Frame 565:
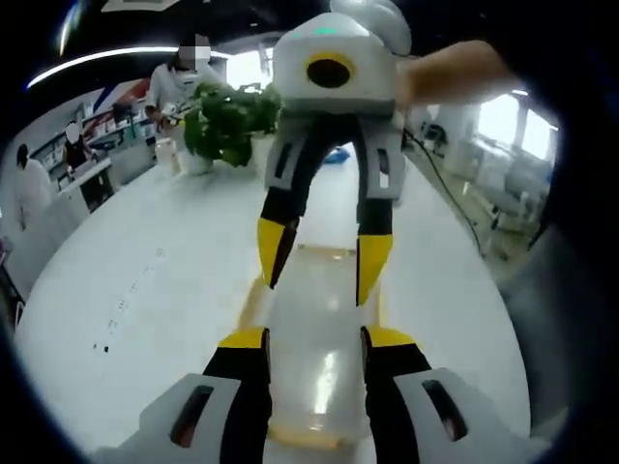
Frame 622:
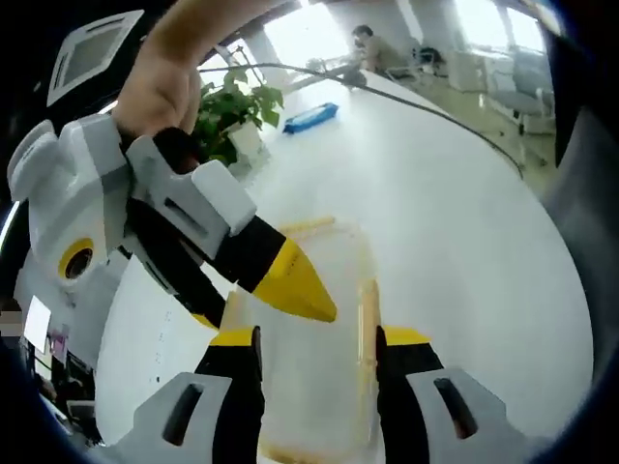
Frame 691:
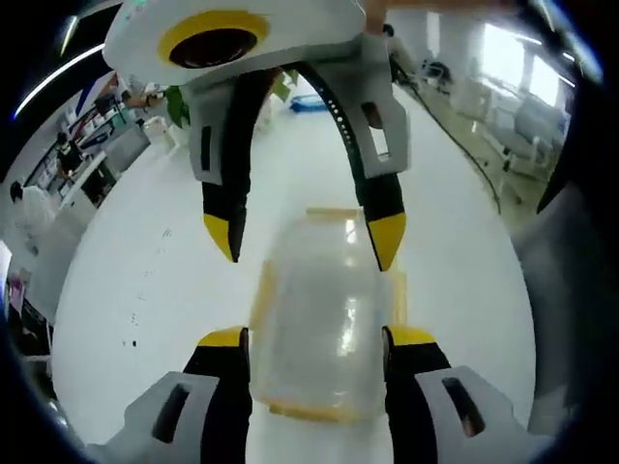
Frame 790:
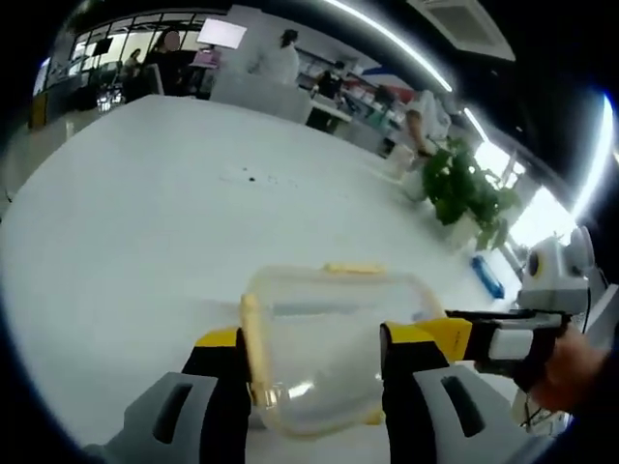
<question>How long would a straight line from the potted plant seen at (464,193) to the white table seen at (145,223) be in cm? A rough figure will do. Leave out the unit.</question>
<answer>66</answer>
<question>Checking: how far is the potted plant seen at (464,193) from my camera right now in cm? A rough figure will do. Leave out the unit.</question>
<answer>44</answer>
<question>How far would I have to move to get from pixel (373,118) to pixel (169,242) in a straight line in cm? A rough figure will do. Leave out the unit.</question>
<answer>440</answer>
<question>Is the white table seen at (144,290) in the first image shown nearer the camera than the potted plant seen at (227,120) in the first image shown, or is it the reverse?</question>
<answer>white table</answer>
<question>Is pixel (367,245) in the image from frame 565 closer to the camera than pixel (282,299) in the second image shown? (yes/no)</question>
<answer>No.</answer>
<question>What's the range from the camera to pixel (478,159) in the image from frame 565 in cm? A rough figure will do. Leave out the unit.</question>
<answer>239</answer>
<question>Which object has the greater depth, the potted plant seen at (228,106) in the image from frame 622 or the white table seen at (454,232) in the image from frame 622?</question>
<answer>potted plant</answer>
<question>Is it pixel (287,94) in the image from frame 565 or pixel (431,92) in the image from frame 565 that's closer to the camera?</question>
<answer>pixel (287,94) in the image from frame 565</answer>
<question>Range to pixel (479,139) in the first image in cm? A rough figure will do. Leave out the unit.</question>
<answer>231</answer>
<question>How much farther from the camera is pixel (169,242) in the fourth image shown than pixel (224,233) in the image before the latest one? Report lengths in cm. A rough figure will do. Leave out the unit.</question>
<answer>5</answer>
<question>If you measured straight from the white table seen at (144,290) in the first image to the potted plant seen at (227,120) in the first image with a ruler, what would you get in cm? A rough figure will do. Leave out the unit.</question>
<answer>40</answer>
